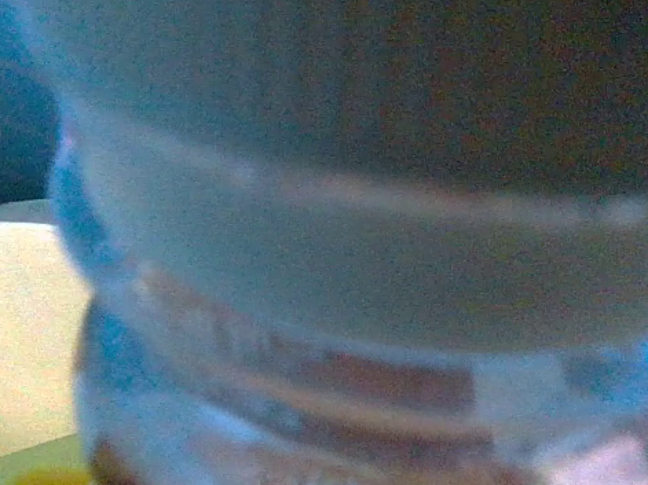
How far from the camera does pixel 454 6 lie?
14.2 centimetres

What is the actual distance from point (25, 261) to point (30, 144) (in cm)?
12.7

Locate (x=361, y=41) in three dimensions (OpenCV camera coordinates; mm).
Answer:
(10, -55, 146)

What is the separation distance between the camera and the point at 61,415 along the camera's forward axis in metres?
0.263

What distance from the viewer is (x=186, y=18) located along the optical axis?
141mm

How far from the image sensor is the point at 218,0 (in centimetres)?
13.9

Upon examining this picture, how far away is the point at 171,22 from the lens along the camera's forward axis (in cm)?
14.2

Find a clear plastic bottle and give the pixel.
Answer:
(396, 463)

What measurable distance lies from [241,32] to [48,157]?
212 millimetres

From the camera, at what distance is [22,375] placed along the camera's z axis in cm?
24.1

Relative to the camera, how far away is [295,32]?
0.144m

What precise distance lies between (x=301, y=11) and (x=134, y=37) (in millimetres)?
46

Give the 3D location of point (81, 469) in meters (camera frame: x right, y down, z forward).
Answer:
(-0.032, 0.030, 0.070)

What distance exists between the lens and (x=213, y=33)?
143 mm
